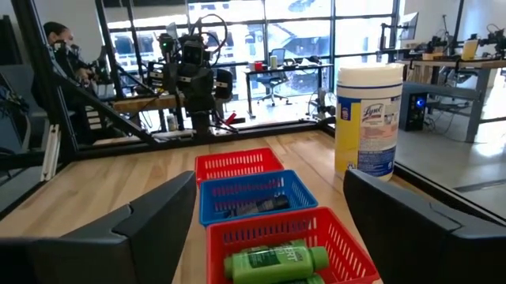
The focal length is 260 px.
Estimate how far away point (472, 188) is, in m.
2.208
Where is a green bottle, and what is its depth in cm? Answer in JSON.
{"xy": [285, 263], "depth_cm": 25.2}
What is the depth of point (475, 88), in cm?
315.3
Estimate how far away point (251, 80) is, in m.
4.260
